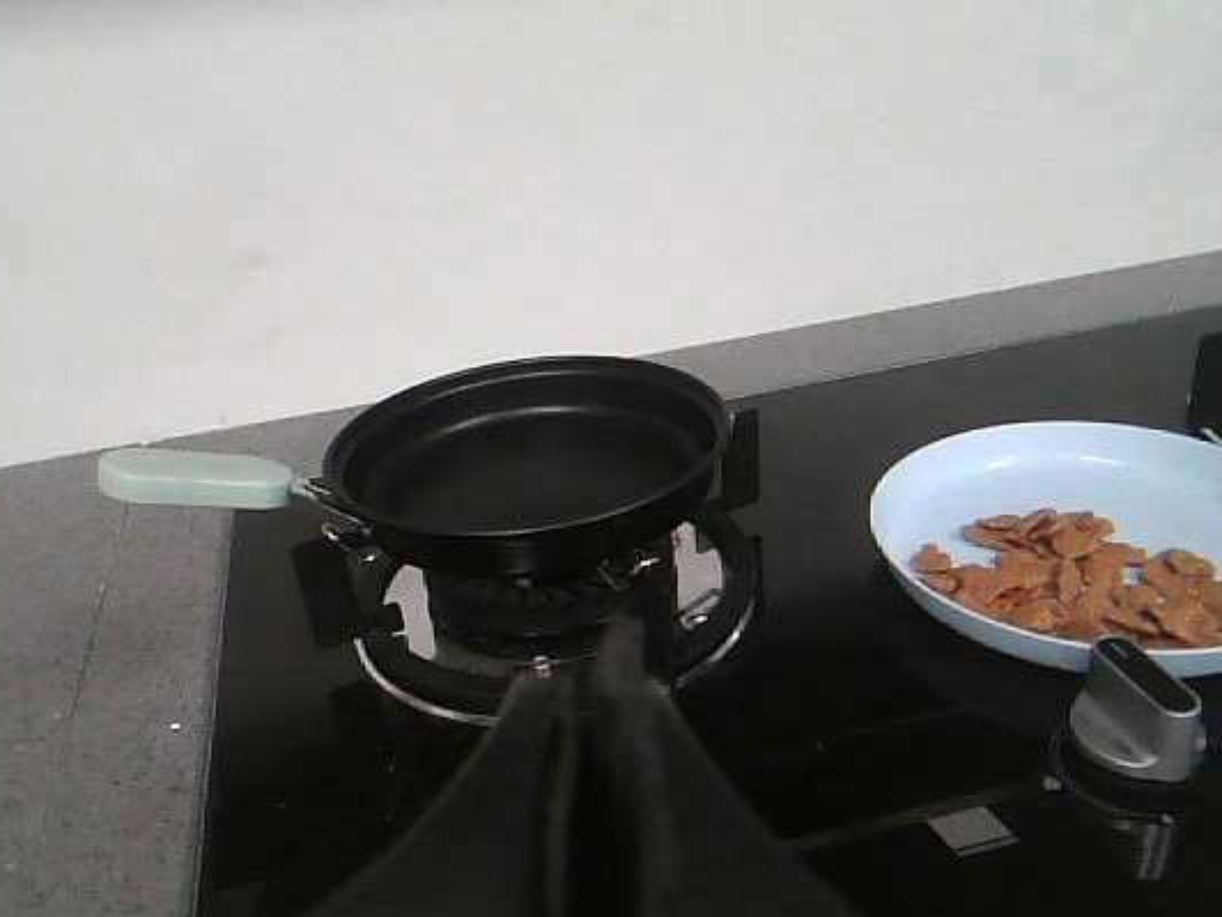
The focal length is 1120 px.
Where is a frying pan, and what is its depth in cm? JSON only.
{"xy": [547, 465], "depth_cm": 49.8}
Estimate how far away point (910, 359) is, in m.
0.707
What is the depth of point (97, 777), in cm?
43.6
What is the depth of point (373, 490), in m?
0.463
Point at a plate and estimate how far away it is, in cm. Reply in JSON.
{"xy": [1177, 492], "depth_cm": 51.8}
